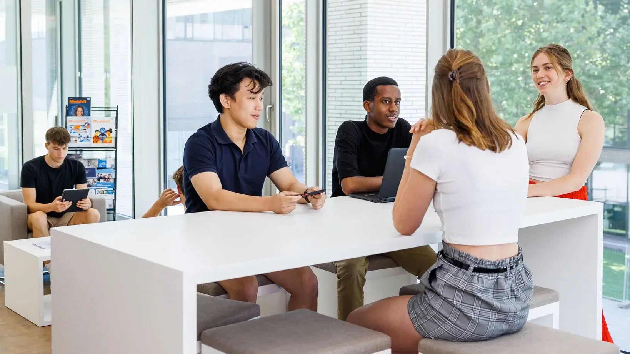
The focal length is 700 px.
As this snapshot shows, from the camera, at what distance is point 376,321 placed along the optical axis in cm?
227

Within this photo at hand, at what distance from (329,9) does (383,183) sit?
2.82 meters

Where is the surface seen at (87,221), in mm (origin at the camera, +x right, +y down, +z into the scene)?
(-1669, 325, 5101)

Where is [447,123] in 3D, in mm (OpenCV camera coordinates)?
(410, -164, 2169)

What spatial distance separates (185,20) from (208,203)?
4138 millimetres

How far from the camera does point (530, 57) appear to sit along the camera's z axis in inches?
158

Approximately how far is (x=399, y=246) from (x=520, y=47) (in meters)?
2.26

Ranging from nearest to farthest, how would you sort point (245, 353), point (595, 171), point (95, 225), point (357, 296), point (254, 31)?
point (245, 353) → point (95, 225) → point (357, 296) → point (595, 171) → point (254, 31)

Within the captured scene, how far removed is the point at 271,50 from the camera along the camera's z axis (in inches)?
236

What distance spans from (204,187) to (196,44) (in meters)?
3.99

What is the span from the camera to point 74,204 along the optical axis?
5.00 metres

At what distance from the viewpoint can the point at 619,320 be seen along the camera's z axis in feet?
12.0

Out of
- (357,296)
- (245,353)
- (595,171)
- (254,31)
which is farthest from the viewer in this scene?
(254,31)

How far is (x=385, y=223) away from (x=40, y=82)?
4609 millimetres

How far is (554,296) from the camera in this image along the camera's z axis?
2581 mm

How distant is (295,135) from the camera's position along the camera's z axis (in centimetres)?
578

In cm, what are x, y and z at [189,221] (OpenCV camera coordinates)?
(-44, 16, 247)

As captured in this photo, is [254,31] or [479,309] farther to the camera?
[254,31]

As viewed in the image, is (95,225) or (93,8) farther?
(93,8)

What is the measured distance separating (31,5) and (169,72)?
1.36 metres

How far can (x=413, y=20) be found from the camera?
15.1ft

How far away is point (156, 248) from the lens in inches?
78.1
